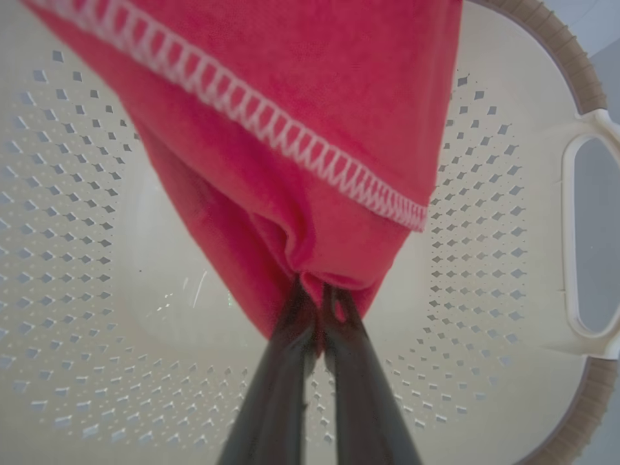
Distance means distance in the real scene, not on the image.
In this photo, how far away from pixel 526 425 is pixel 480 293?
0.198 ft

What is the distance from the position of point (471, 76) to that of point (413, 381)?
154 mm

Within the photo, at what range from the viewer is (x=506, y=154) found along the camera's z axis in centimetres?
14.4

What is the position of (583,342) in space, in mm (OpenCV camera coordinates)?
(100, 40, 104)

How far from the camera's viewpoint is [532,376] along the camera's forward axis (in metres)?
0.114

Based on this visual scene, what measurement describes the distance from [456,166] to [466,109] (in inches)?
1.15

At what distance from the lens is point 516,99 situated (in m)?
0.136

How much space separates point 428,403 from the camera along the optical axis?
0.456 feet

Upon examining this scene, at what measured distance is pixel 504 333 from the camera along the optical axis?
133 millimetres

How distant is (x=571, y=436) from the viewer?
89 millimetres

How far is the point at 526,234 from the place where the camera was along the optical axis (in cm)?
13.3

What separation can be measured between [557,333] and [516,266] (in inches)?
1.30

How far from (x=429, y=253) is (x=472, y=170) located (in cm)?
5.1

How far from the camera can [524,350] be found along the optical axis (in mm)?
123

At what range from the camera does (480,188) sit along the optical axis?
15.6cm

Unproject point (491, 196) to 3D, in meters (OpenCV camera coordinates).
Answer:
(0.090, -0.018, 0.150)

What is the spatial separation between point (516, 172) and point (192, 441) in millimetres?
189

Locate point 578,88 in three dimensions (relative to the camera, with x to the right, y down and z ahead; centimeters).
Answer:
(10.4, -5.6, 11.4)
